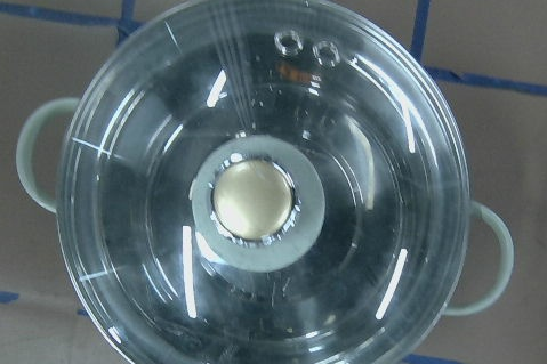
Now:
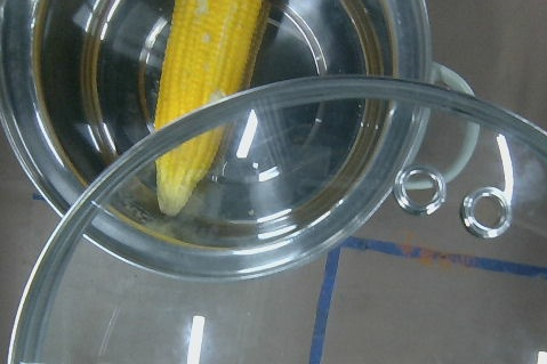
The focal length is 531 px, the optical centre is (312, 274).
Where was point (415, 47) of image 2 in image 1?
[450, 188]
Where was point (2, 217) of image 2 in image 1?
[46, 332]
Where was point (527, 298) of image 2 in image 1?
out of view
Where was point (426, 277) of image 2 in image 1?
out of view
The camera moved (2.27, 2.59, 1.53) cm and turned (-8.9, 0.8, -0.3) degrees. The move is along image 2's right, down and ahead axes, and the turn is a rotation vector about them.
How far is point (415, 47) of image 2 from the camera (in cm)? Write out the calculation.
In image 1: (450, 188)
Lens distortion: small
Without the rotation = (450, 188) rotated by (8.9, -0.8, 0.3) degrees = (448, 102)
Parallax in y = 102 - 47 = 55 px
Pixels from centre = 102 - 274 = -172 px
Depth = (focal length * move down - pixels from centre * move ahead) / parallax = (531 * 2.59 - (-172) * 1.53) / 55 = (1375.29 - (-263.16)) / 55 = 1638.45 / 55 = 29.8 cm
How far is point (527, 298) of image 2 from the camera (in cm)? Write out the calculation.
In image 1: out of view, so can't triangulate
Estimated depth ~ 45.4 cm
